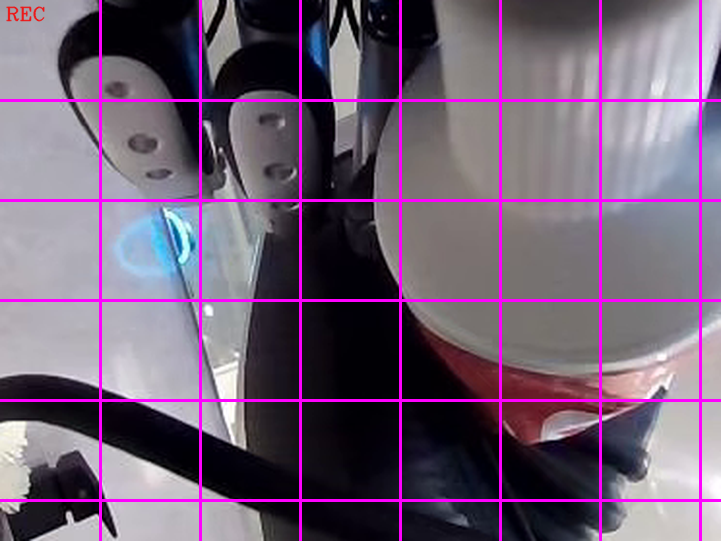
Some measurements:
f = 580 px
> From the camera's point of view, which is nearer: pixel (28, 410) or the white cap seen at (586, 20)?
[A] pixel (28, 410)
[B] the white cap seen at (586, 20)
B
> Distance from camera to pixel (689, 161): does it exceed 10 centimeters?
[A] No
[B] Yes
A
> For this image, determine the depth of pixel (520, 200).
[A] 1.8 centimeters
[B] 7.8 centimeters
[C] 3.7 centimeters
B
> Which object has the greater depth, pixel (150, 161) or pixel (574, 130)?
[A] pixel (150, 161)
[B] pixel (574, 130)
A
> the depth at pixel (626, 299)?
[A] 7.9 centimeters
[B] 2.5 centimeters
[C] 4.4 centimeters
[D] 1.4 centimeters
A
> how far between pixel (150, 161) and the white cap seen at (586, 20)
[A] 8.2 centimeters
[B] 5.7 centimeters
A
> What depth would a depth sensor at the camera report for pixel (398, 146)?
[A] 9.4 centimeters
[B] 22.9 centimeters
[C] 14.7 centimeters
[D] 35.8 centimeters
A
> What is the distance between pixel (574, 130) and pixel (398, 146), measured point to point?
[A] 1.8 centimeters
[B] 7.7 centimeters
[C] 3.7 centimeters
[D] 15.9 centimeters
C
